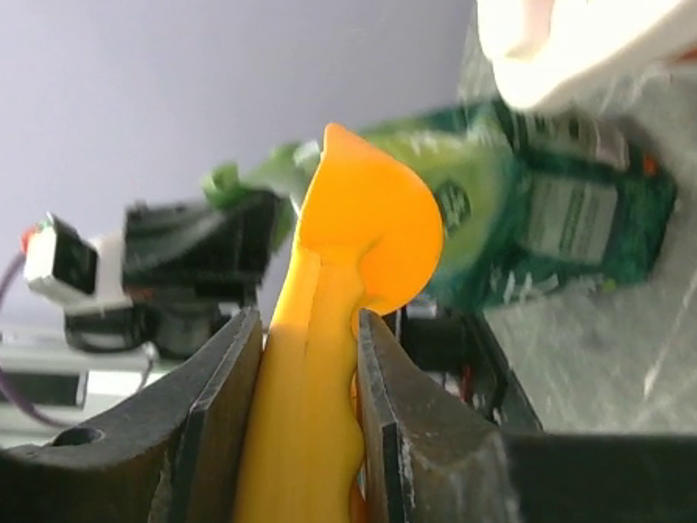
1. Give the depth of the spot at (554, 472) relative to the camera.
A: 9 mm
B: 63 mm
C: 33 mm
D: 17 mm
C: 33 mm
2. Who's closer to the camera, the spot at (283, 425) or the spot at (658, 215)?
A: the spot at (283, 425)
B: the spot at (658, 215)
A: the spot at (283, 425)
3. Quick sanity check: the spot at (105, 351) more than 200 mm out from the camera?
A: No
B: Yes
B: Yes
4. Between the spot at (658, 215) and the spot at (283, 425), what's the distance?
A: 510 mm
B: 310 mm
B: 310 mm
